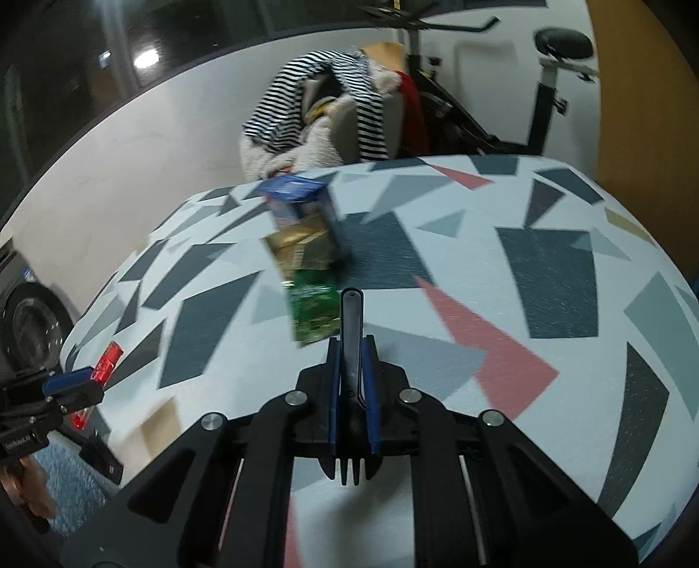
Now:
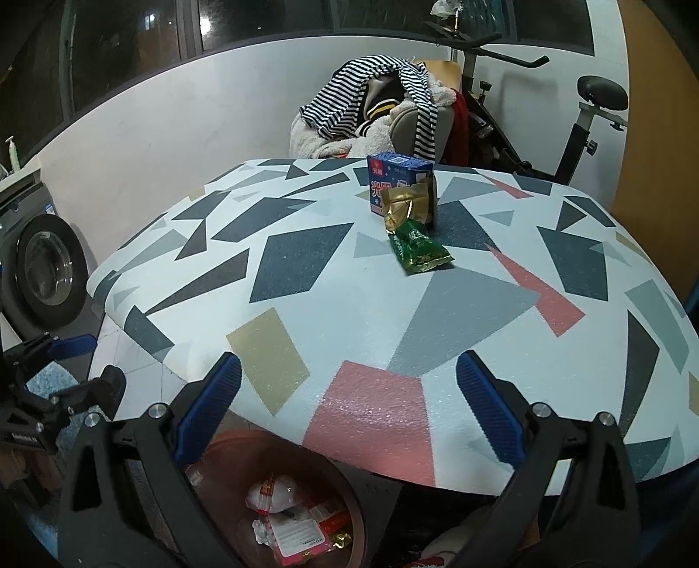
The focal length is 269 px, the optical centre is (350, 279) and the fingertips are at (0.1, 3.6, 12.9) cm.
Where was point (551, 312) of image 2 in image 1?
[501, 382]
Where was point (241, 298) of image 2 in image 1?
[153, 382]
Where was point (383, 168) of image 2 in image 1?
[274, 201]
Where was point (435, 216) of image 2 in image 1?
[345, 248]
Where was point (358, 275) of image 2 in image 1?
[248, 351]
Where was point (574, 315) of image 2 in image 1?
[541, 379]
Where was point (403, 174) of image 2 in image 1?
[285, 209]
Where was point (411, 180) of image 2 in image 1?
[297, 214]
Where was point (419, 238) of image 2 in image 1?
[311, 294]
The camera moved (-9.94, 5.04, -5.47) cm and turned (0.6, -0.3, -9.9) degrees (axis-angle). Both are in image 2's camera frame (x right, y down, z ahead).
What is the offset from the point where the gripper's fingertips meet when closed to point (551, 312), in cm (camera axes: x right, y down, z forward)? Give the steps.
Same point in image 1: (501, 382)
Lens distortion: too large to triangulate
Depth ≈ 19.0 cm
Right of the camera ≈ 18.0 cm
Down from the camera ≈ 2.9 cm
From the fingertips = (right, down, depth) - fingertips = (18.0, 2.9, 19.0) - (0.1, 3.6, 12.9) = (17.9, -0.7, 6.1) cm
Would closing now pinch that exact spot? no
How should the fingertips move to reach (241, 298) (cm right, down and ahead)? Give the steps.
Same point in image 1: (153, 382)
Lens distortion: too large to triangulate
Depth ≈ 25.2 cm
Right of the camera ≈ -10.8 cm
Down from the camera ≈ 1.8 cm
From the fingertips = (right, down, depth) - fingertips = (-10.8, 1.8, 25.2) - (0.1, 3.6, 12.9) = (-10.9, -1.8, 12.3) cm
Would closing now pinch that exact spot? no
